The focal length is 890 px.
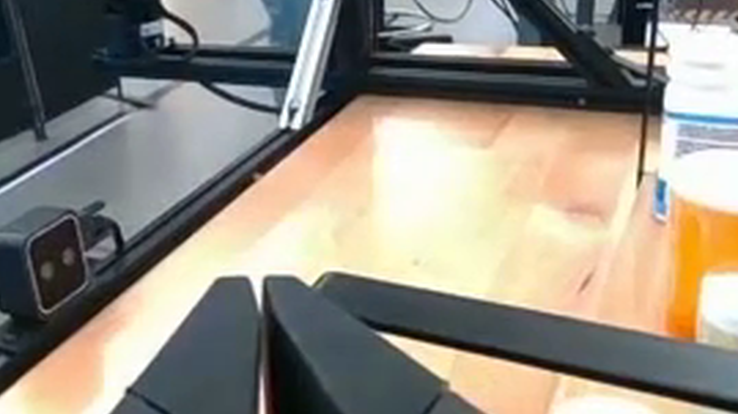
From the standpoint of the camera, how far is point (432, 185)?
607 mm

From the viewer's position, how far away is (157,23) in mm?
967

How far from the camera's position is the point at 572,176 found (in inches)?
24.08

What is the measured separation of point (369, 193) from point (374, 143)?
101mm

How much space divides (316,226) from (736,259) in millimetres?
260

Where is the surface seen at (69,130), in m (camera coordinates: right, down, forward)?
(-1.160, -0.299, 3.334)

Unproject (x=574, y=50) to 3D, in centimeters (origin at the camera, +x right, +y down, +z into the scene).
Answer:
(16.6, -13.2, 78.9)

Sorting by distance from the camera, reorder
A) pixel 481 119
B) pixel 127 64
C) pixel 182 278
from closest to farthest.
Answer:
1. pixel 182 278
2. pixel 481 119
3. pixel 127 64

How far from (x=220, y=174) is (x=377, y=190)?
113 millimetres

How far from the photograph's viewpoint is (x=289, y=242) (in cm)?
53.1

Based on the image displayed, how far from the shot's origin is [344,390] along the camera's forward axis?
8.0 cm

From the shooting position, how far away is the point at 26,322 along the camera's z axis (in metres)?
0.442

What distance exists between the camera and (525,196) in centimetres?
58.6

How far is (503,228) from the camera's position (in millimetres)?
544

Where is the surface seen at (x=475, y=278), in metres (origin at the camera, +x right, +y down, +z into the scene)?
(0.053, 0.036, 0.488)

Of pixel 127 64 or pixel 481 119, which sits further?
pixel 127 64

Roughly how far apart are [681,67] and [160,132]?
298.1 centimetres

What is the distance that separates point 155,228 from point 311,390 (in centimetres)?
47.7

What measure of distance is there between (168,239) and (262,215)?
6.3 cm

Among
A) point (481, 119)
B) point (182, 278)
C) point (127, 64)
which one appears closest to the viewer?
point (182, 278)

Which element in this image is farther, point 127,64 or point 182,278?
point 127,64

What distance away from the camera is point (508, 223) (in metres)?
0.552
